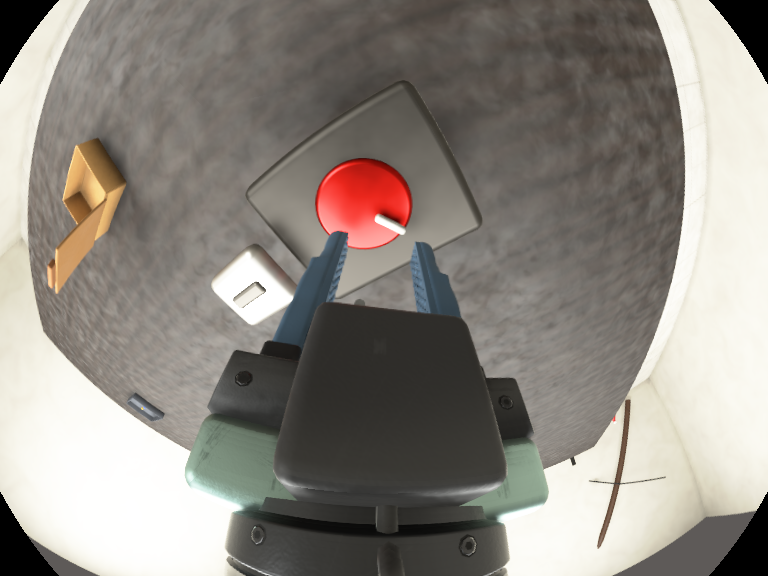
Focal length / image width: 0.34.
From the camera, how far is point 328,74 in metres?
0.208

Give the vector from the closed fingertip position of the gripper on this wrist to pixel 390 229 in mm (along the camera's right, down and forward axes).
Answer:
(7, -14, 9)

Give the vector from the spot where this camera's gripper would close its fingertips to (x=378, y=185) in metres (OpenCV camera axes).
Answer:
(-0.001, -0.039, -0.010)

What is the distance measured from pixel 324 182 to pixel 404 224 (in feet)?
0.197

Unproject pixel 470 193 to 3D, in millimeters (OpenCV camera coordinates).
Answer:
(60, -65, 166)

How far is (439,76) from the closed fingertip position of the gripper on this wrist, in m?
0.213

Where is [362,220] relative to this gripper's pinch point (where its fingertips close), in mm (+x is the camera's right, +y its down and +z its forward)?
(-12, -20, 4)

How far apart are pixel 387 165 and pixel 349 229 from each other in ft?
0.166

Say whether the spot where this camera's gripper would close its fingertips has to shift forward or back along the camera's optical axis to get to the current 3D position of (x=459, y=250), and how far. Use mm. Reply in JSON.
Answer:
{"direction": "forward", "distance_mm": 176}

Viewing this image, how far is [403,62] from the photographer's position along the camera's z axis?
20.2cm

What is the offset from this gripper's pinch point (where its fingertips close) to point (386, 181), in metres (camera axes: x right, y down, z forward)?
(0.004, -0.041, -0.012)

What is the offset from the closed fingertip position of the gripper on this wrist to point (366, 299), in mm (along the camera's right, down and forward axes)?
(-24, 43, 226)

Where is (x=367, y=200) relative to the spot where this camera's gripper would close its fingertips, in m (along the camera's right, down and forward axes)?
(-0.008, -0.031, -0.004)

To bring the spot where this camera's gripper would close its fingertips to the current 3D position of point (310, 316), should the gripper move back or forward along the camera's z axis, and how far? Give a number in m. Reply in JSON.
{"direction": "back", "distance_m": 0.075}

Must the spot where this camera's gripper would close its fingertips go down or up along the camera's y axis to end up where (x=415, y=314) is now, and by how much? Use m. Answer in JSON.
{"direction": "down", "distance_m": 0.031}

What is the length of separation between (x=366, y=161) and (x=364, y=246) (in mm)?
60

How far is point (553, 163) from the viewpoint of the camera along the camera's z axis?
0.860 feet

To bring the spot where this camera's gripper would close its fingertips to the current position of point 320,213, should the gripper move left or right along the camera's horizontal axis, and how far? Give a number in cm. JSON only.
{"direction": "left", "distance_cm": 4.0}

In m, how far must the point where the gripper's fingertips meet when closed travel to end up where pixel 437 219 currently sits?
0.046

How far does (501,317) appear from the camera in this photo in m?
0.422
